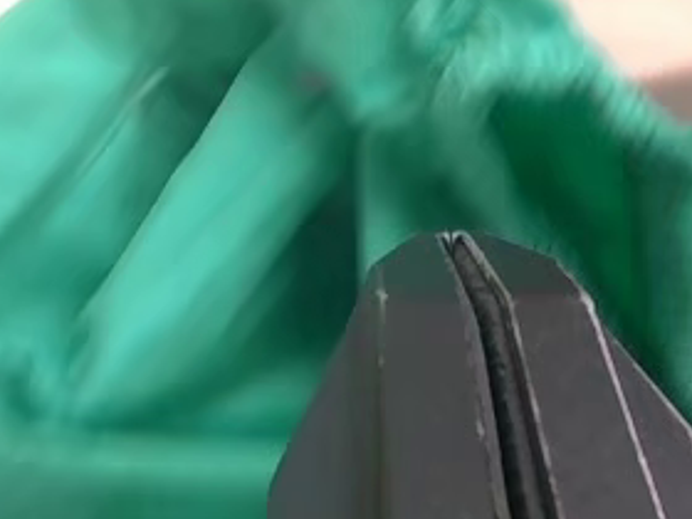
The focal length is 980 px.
The distance between the lens and pixel (275,67) is 18.8 centimeters.
In camera coordinates, pixel (357,21) has a depth of 17.1 centimeters.
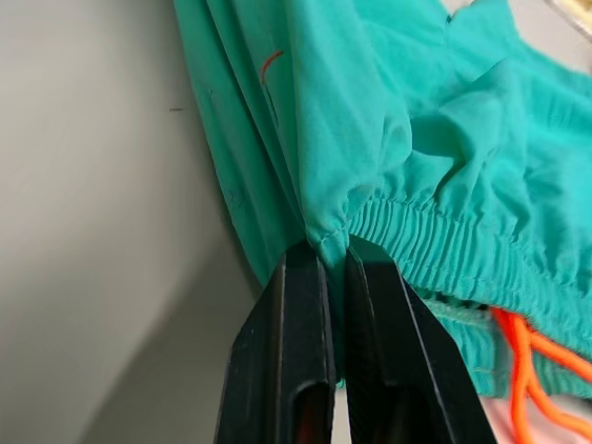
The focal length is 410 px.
The distance between the lens and pixel (477,399) is 5.9 centimeters.
In camera coordinates, pixel (483,299) has a depth of 11.5 centimeters.
